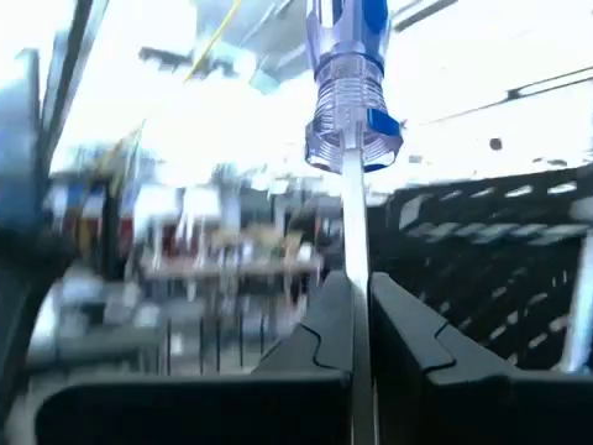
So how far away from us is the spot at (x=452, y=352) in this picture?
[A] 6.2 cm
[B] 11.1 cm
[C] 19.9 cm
[A] 6.2 cm
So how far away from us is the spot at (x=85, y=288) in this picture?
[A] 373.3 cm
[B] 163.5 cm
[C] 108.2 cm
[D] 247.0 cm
[C] 108.2 cm
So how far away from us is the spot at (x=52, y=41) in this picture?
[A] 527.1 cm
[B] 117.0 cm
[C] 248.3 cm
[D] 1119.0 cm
[C] 248.3 cm
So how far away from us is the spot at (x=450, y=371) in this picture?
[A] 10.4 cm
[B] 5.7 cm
[B] 5.7 cm
